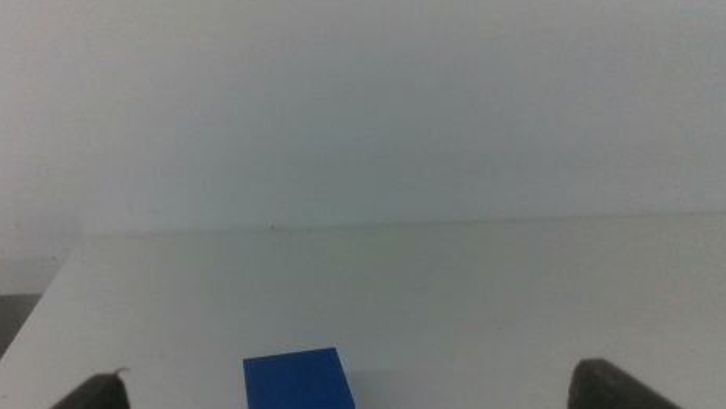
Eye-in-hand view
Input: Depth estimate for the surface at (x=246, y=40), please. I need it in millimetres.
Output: about 563 mm
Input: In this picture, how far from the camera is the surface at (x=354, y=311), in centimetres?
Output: about 50.6 cm
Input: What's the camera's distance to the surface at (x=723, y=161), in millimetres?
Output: about 642 mm
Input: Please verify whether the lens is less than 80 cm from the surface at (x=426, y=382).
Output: yes
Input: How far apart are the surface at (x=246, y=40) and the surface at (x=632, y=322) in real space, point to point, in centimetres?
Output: about 35.0 cm
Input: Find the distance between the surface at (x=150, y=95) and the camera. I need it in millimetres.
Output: about 575 mm
